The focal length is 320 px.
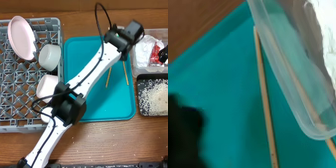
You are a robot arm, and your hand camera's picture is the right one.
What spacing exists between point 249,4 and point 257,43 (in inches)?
4.60

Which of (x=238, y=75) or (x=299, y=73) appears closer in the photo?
(x=299, y=73)

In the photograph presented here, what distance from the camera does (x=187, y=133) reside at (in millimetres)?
236

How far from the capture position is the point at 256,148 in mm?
421

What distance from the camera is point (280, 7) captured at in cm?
35.8

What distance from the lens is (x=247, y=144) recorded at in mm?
430

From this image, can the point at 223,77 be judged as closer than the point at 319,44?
No

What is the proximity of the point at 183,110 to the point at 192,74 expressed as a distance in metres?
0.265

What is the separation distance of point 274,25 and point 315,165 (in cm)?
16.5

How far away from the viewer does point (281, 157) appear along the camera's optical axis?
39.5 centimetres

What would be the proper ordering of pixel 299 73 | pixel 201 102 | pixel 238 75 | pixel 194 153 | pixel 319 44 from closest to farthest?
1. pixel 194 153
2. pixel 299 73
3. pixel 319 44
4. pixel 238 75
5. pixel 201 102

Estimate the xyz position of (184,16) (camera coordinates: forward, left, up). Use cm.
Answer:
(52.8, 9.7, 10.0)

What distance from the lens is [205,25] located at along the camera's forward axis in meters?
0.501

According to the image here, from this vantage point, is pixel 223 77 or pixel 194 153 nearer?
pixel 194 153

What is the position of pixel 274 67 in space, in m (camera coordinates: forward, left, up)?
(0.292, -0.021, 0.015)

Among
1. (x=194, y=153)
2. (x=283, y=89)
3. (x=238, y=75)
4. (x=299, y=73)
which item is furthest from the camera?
(x=238, y=75)

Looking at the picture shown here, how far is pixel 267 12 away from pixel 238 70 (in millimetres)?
145

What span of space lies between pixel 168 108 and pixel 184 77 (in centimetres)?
28.2

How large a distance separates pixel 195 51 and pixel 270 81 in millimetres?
132

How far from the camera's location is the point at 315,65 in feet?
1.198

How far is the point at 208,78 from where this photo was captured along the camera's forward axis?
0.482 m

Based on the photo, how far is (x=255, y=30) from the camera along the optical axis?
1.429ft

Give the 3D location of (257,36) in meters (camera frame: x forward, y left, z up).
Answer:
(0.433, -0.009, 0.061)
